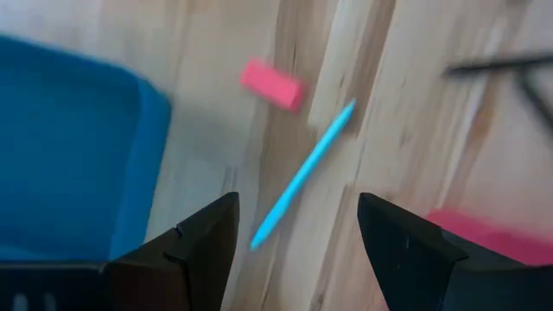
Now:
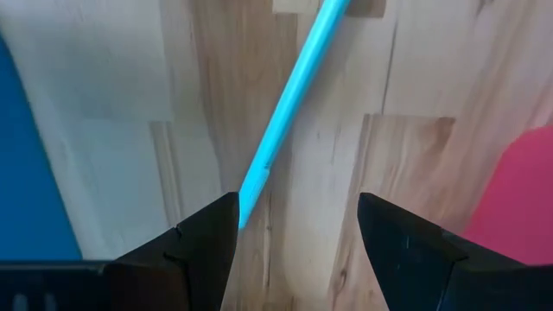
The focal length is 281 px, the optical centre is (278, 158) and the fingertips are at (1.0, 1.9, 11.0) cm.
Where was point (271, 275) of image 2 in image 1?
[269, 292]
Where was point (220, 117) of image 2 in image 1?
[268, 172]
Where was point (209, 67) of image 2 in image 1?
[269, 141]
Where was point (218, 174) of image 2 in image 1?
[254, 211]
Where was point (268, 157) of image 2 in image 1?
[289, 198]
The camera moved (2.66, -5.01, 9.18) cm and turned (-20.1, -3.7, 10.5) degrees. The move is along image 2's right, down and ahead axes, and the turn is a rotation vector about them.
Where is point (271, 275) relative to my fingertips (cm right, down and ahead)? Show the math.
In image 1: (269, 292)
Lens distortion: small
Without the rotation = (269, 292) rotated by (20.1, 3.7, -10.5) degrees = (301, 183)
Disparity in y = 183 - 275 = -92 px
Pixels from centre = 183 - 158 = 25 px
Depth = (focal length × move down - pixels from centre × move ahead) / disparity = (281 × (-5.01) - 25 × 9.18) / (-92) = (-1407.81 - 229.5) / (-92) = -1637.31 / (-92) = 17.8 cm
Right of the camera = (x - centre x) × depth / focal length = (271 - 278) × 17.8 / 281 = -0.4 cm
Down from the camera = (y - centre y) × depth / focal length = (275 - 158) × 17.8 / 281 = 7.4 cm
Offset = (right, down, depth) - fingertips = (-0.4, 7.4, 17.8) - (1.0, 1.9, 11.0) = (-1.4, 5.5, 6.8) cm
Between the fingers? no
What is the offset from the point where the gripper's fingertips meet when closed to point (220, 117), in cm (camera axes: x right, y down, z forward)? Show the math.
In image 1: (268, 172)
Lens distortion: small
Without the rotation = (268, 172) rotated by (20.1, 3.7, -10.5) degrees = (280, 71)
Disparity in x = 280 - 220 = 60 px
Pixels from centre = 280 - 278 = 2 px
Depth = (focal length × move right - pixels from centre × move ahead) / disparity = (281 × 2.66 - 2 × 9.18) / 60 = (747.46 - 18.36) / 60 = 729.1 / 60 = 12.2 cm
Right of the camera = (x - centre x) × depth / focal length = (220 - 278) × 12.2 / 281 = -2.5 cm
Down from the camera = (y - centre y) × depth / focal length = (117 - 158) × 12.2 / 281 = -1.8 cm
Offset = (right, down, depth) - fingertips = (-2.5, -1.8, 12.2) - (1.0, 1.9, 11.0) = (-3.5, -3.7, 1.2) cm
Between the fingers? no
